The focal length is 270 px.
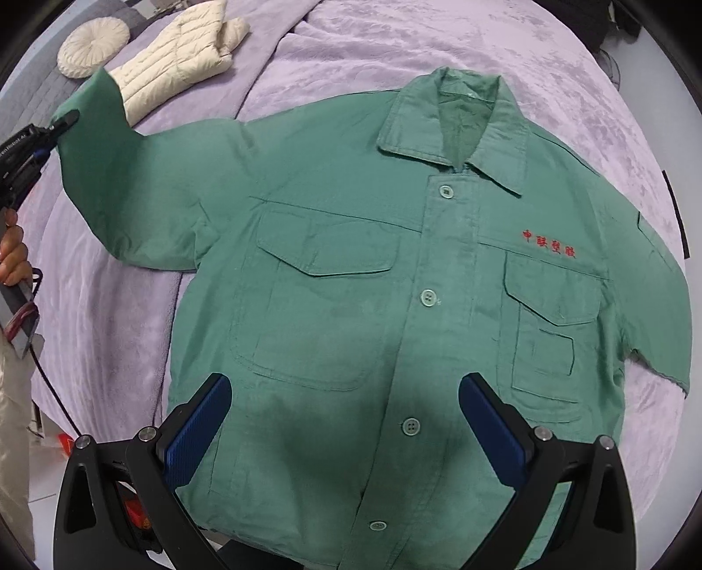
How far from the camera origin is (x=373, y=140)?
25.5 cm

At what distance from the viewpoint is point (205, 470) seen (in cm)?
21.5

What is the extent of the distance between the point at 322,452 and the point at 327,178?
257mm

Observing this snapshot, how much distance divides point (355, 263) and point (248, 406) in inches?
6.36

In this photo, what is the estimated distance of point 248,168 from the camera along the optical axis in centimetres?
26.3

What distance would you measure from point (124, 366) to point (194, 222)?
0.637 ft

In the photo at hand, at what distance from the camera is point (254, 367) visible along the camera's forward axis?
227mm

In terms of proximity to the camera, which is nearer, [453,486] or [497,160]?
[453,486]

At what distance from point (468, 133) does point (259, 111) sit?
0.886 ft

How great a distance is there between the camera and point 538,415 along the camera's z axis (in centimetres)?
18.9

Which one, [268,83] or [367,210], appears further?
[268,83]

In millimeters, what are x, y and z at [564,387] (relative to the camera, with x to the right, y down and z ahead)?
(219, 87, 191)

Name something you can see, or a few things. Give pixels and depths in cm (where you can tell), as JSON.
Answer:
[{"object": "green work jacket", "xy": [373, 272], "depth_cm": 23.7}, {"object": "purple bedspread", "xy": [439, 53]}]

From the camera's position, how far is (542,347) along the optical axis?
8.09 inches

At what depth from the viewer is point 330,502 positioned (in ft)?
0.620

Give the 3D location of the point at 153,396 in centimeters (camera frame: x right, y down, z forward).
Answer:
(-21.6, 11.0, 23.9)

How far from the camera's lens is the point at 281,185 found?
257 mm

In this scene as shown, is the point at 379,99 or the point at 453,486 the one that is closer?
the point at 453,486
